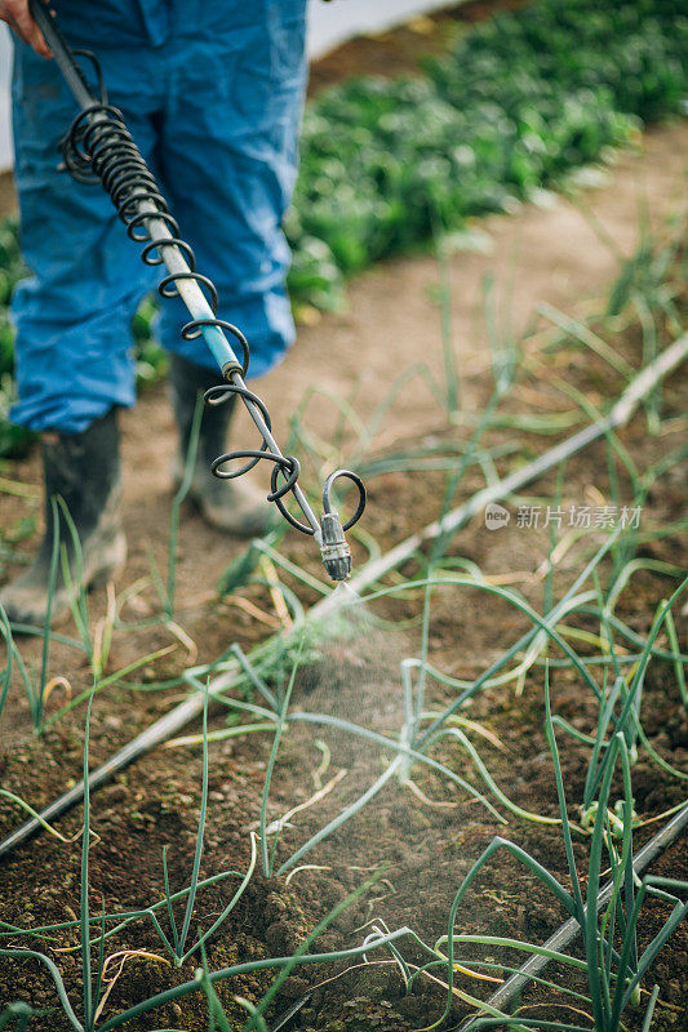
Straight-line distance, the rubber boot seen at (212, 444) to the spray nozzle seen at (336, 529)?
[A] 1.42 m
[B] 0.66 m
[B]
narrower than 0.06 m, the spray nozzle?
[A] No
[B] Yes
[B]
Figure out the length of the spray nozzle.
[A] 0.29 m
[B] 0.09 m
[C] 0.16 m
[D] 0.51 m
[B]
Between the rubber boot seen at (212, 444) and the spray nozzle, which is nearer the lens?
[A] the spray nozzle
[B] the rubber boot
[A]
